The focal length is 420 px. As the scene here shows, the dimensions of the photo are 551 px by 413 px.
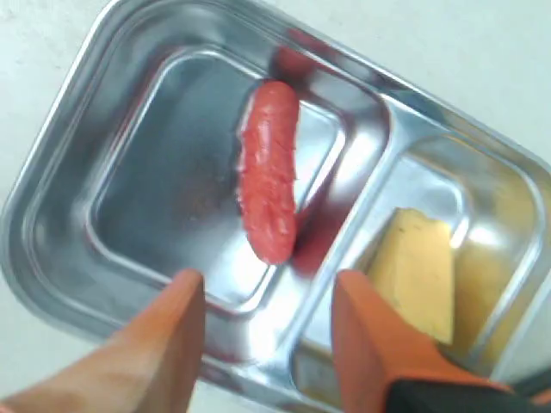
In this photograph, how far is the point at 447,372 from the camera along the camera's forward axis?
2.85 inches

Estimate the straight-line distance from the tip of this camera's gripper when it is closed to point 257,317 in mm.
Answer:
116

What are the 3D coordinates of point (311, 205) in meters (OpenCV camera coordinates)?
(0.020, 0.002, 0.228)

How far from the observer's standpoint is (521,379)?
266 millimetres

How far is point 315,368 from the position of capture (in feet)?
0.755

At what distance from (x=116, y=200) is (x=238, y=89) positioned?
0.086 m

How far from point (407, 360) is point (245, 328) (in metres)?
0.162

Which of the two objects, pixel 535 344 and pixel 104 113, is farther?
pixel 535 344

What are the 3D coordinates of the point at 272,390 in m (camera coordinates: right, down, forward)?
(-0.001, 0.088, 0.201)

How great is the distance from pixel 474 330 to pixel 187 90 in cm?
18.4

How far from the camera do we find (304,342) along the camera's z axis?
0.242 metres

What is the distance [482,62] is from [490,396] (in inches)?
8.43

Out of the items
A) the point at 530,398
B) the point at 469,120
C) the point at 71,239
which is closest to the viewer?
the point at 469,120

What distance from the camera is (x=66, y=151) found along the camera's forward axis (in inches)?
7.12

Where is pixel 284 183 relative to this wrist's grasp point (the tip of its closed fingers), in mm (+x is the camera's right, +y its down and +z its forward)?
(6, -41, 89)

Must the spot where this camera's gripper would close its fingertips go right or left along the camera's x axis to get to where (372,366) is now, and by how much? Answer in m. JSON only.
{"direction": "right", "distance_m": 0.019}

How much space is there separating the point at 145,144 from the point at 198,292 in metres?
0.138

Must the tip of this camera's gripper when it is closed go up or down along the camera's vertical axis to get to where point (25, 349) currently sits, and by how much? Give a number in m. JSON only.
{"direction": "down", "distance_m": 0.046}

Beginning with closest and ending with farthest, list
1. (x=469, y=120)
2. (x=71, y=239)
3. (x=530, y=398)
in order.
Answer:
(x=469, y=120), (x=71, y=239), (x=530, y=398)

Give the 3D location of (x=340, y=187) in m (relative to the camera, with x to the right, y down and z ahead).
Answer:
(0.033, -0.007, 0.212)

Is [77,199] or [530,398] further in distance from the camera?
[530,398]

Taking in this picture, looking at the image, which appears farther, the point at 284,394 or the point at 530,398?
the point at 530,398

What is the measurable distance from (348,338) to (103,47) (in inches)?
5.65

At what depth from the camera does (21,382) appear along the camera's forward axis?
232mm

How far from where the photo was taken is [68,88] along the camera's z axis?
0.528 ft

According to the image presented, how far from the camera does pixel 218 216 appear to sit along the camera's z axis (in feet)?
0.753

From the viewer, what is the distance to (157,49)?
20.1cm
